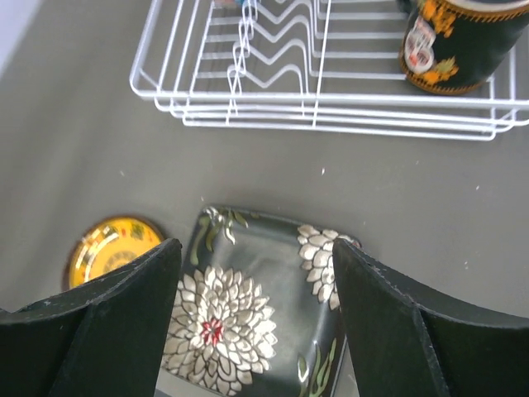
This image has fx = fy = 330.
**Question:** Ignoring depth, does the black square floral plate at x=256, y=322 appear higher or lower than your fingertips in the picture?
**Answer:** lower

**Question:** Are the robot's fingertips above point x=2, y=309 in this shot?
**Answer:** yes

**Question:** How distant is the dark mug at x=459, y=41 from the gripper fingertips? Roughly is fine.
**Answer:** roughly 29cm

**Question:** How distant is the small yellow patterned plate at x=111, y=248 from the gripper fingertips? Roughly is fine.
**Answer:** roughly 34cm

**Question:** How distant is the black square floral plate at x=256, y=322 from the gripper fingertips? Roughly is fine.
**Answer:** roughly 24cm

